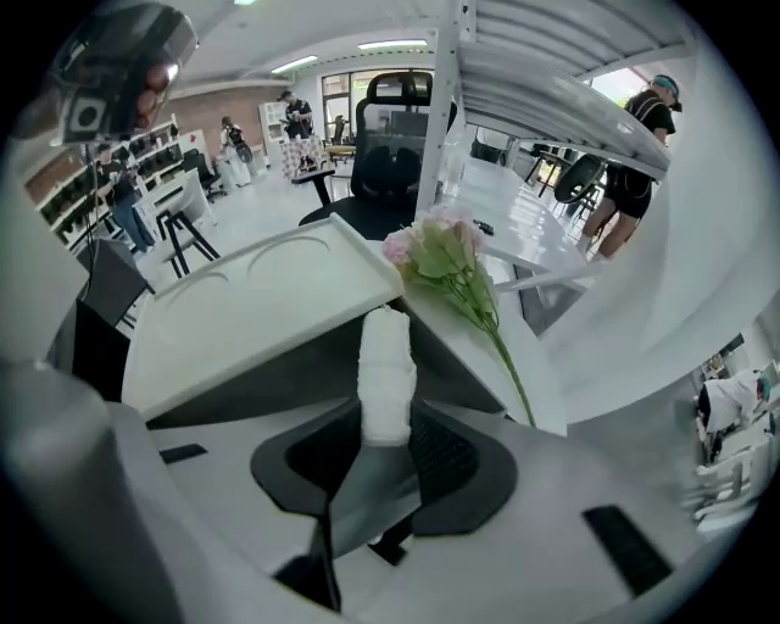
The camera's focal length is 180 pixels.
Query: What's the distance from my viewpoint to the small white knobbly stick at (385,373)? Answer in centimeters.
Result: The distance between the lens and the small white knobbly stick at (385,373) is 10.6 cm.
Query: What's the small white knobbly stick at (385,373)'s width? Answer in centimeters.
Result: The width of the small white knobbly stick at (385,373) is 3.5 cm.
